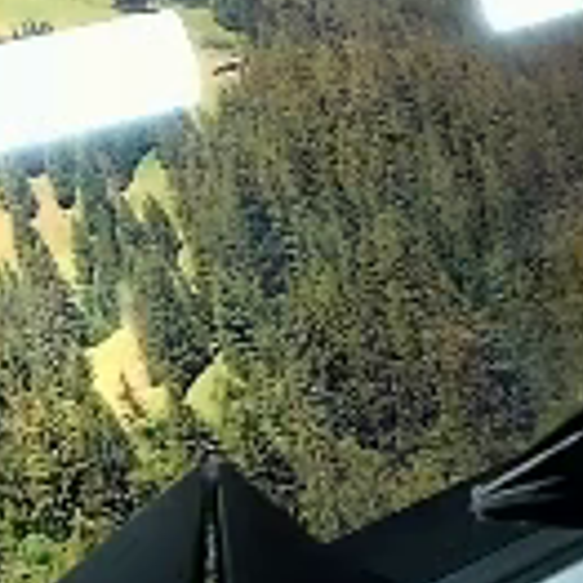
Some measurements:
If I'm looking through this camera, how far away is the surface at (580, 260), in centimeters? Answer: 60.3 centimeters
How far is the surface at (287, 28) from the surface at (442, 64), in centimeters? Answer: 9.3 centimeters
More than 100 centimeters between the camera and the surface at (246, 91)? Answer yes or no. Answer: no
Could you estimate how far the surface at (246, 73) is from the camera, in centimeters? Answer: 53.9 centimeters
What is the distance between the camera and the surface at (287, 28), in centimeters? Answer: 55.7 centimeters
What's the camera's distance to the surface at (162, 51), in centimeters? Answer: 52.1 centimeters
